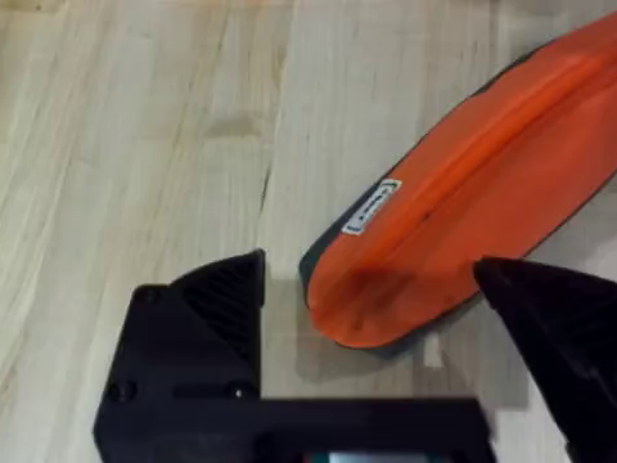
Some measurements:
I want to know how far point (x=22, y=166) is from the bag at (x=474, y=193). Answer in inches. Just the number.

11.4

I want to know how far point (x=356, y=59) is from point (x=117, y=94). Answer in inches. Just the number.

6.6

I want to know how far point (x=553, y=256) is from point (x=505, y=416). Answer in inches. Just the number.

3.8

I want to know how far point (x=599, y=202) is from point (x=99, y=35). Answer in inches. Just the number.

13.8

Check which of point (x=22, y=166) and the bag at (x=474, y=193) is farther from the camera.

point (x=22, y=166)

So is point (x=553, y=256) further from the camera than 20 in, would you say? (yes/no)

no

